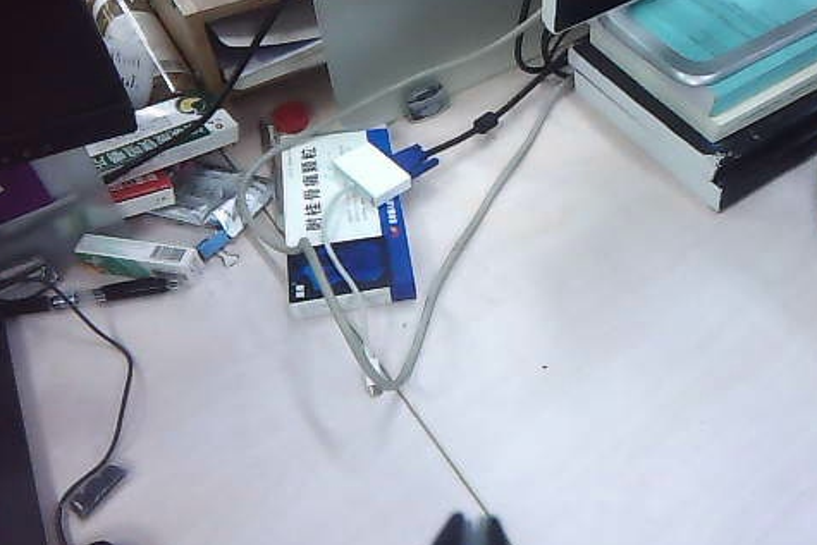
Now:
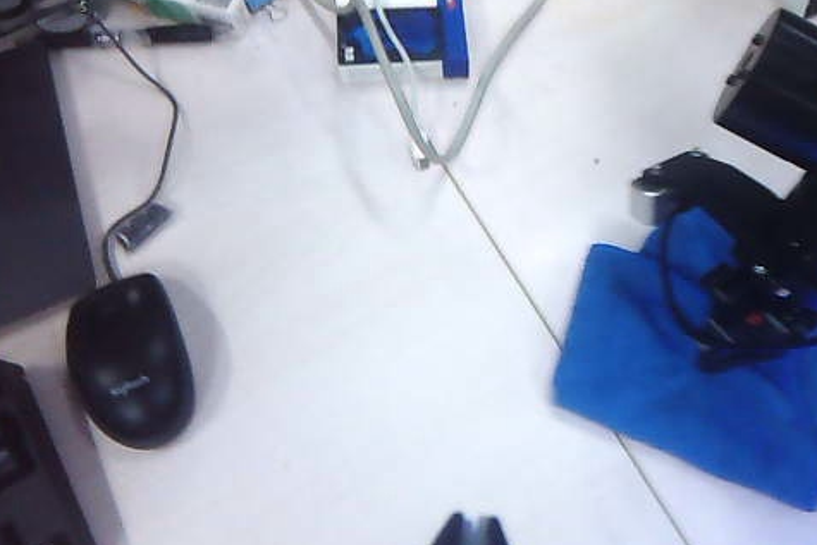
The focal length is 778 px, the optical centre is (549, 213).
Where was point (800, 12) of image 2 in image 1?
[716, 205]
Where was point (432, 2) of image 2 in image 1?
[377, 232]
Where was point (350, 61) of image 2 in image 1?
[300, 297]
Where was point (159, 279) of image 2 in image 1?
out of view
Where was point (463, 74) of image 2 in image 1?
[411, 296]
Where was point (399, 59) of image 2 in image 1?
[348, 290]
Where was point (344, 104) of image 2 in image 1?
[298, 338]
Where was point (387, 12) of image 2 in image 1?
[335, 247]
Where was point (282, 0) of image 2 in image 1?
[234, 245]
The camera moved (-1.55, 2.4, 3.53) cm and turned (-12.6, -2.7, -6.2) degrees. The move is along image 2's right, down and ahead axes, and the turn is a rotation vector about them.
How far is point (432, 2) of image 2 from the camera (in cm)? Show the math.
Match in image 1: (377, 232)
Lens distortion: small
With the camera's turn undone = (377, 232) rotated by (12.6, 2.7, 6.2) degrees = (420, 43)
Shift in y = 43 − 2 = 41 px
Pixels from centre = 43 − 213 = -170 px
Depth = (focal length × move down − pixels from centre × move ahead) / shift = (778 × 2.4 − (-170) × 3.53) / 41 = (1867.2 − (-600.1)) / 41 = 2467.3 / 41 = 60.2 cm
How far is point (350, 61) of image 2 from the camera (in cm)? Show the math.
Match in image 1: (300, 297)
Lens distortion: small
With the camera's turn undone = (300, 297) rotated by (12.6, 2.7, 6.2) degrees = (341, 100)
Shift in y = 100 − 61 = 39 px
Pixels from centre = 100 − 213 = -113 px
Depth = (focal length × move down − pixels from centre × move ahead) / shift = (778 × 2.4 − (-113) × 3.53) / 39 = (1867.2 − (-398.89)) / 39 = 2266.09 / 39 = 58.1 cm
